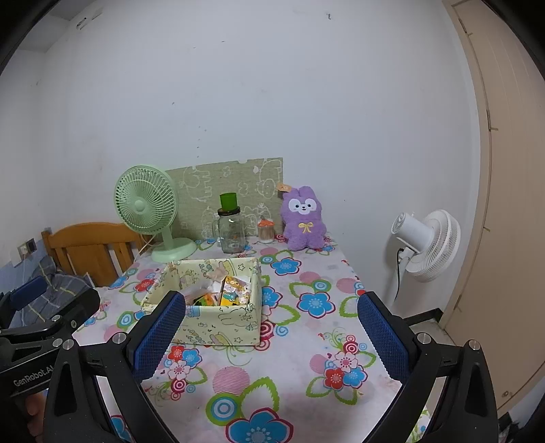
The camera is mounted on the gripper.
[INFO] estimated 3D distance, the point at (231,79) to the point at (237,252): 61.0 centimeters
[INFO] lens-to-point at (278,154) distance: 69.4 centimeters
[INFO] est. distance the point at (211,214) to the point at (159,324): 71.9 centimeters
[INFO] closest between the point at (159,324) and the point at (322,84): The point at (159,324)
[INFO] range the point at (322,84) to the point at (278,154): 31.7 centimeters
